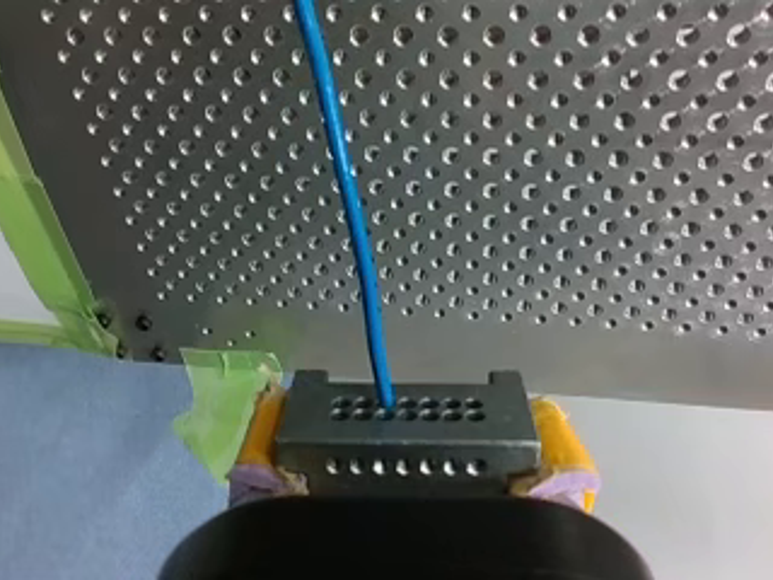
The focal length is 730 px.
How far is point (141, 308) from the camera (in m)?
0.48
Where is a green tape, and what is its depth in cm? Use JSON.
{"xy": [230, 375], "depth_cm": 51.6}
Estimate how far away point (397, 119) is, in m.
0.35
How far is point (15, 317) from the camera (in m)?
0.52
